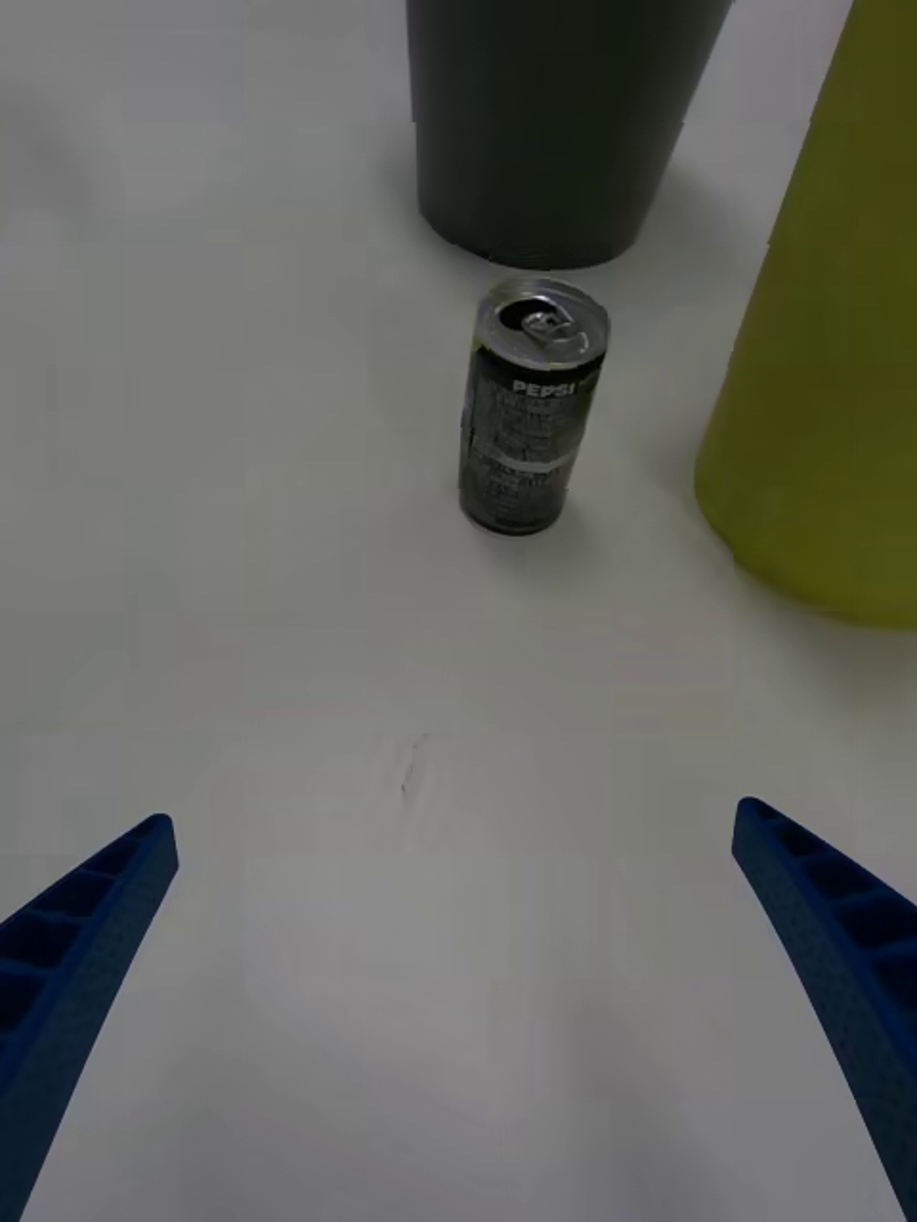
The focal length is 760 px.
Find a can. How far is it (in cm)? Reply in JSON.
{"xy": [535, 363], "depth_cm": 27.0}
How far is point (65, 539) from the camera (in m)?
0.321
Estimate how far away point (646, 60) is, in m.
0.371
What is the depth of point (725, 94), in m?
0.604
